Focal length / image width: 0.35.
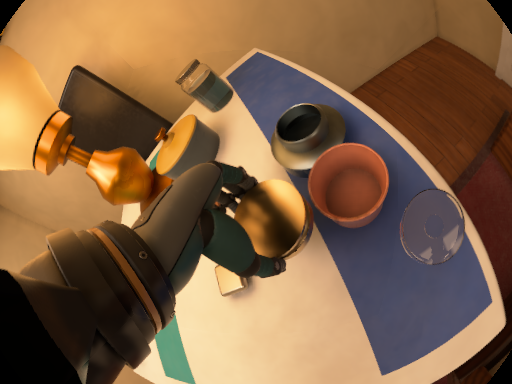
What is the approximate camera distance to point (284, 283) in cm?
21.8

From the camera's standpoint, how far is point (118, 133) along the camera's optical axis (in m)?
0.728

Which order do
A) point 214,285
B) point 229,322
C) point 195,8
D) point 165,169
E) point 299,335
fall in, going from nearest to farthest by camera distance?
1. point 299,335
2. point 229,322
3. point 214,285
4. point 165,169
5. point 195,8

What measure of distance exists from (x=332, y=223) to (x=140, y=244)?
8.15 inches

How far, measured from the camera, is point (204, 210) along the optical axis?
104mm

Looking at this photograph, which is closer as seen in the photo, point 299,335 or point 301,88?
point 299,335

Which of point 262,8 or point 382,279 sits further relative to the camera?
point 262,8

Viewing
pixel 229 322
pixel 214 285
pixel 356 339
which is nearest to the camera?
pixel 356 339

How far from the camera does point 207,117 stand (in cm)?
52.9

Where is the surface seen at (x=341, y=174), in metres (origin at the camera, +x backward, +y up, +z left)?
(-0.221, 0.023, -0.113)

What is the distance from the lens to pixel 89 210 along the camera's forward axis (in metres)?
1.248

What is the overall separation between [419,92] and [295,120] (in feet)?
4.728

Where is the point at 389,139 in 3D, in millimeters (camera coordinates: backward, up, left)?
(-194, 72, -183)

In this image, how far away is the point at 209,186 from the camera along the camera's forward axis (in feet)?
0.367

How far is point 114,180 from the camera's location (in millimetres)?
376

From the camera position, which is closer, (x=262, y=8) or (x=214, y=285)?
(x=214, y=285)

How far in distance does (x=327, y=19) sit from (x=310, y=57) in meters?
0.311

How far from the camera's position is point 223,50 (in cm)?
77.0

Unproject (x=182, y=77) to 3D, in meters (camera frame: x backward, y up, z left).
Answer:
(-0.375, 0.294, 0.189)

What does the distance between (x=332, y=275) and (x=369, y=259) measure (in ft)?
0.157

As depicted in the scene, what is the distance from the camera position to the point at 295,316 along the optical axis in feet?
0.625

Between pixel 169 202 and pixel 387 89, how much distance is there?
5.396 ft

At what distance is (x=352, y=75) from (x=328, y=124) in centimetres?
136.4
